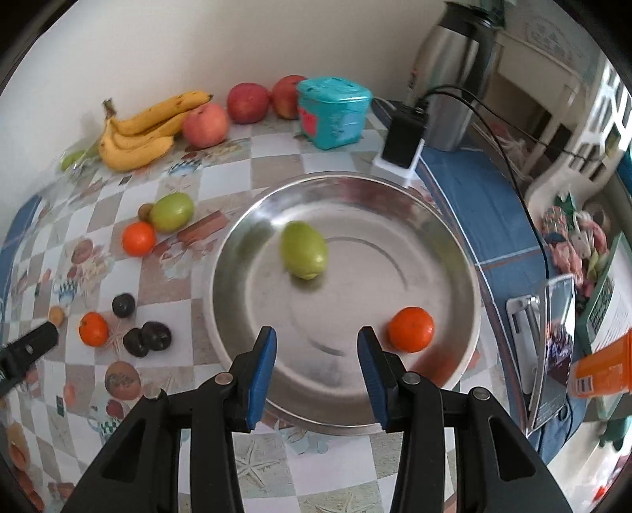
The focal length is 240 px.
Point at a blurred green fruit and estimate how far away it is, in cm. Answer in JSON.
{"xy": [304, 248], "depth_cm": 19.2}
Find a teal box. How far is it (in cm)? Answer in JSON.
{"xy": [333, 113], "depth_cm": 24.4}
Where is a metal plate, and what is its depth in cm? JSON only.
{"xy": [434, 221], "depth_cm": 21.6}
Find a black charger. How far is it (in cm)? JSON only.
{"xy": [402, 140], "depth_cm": 21.7}
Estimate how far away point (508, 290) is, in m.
0.216
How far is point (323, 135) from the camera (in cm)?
27.9
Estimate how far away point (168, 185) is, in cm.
26.2
